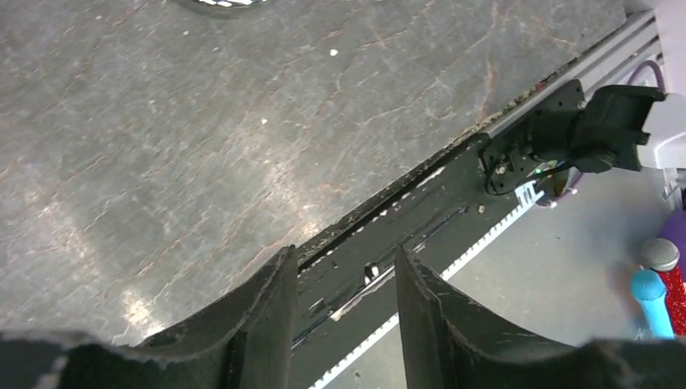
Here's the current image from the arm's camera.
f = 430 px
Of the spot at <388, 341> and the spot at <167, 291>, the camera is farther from the spot at <388, 341>.
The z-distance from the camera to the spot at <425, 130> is 0.482 m.
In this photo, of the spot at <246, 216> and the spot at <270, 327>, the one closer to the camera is the spot at <270, 327>.
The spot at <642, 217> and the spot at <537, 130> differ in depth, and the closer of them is the spot at <537, 130>.
